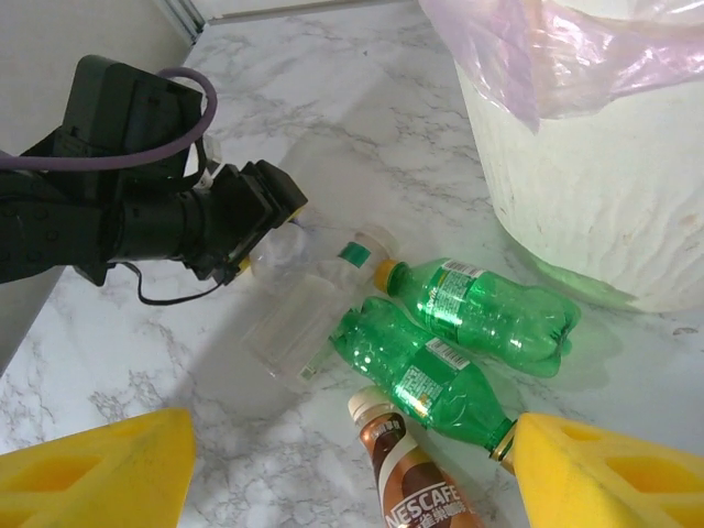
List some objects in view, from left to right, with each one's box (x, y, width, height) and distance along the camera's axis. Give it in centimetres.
- clear plastic bottle: [244, 226, 152, 165]; 36.1 cm
- green plastic bottle: [330, 297, 183, 156]; 29.6 cm
- brown Nescafe bottle: [349, 386, 135, 142]; 27.3 cm
- green plastic bottle: [375, 258, 206, 119]; 29.3 cm
- pink plastic bag: [420, 0, 284, 131]; 14.7 cm
- white trash bin: [458, 66, 246, 245]; 20.5 cm

